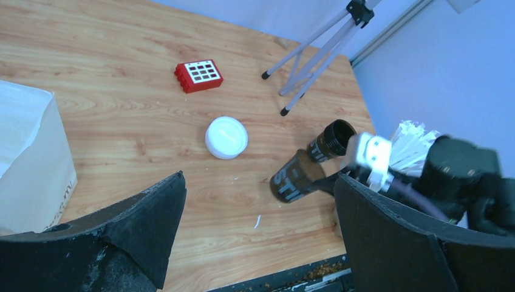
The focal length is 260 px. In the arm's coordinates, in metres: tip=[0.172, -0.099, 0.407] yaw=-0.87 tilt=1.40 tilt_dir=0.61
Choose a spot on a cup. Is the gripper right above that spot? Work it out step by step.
Cup: pixel (301, 171)
Going straight down, the gripper lands at: (154, 252)
Error right in the picture ≈ 0.200 m
Error up in the picture ≈ 0.130 m
Picture right, in the arm's axes = (cos(yaw), sin(yaw)) = (cos(-0.87), sin(-0.87)) = (0.645, -0.764)
Picture up, in the arm's axes = (-sin(yaw), cos(yaw)) = (0.764, 0.645)
Move = error right * picture right + error up * picture up = 0.200 * (0.645, -0.764) + 0.130 * (0.764, 0.645) = (0.228, -0.069) m
Goal = tip + move = (0.172, -0.099) + (0.228, -0.069) = (0.400, -0.168) m
Distance to move = sqrt(0.228^2 + (-0.069)^2) = 0.238 m
Lined up (within 0.02 m)? 0.238 >= 0.02, so no
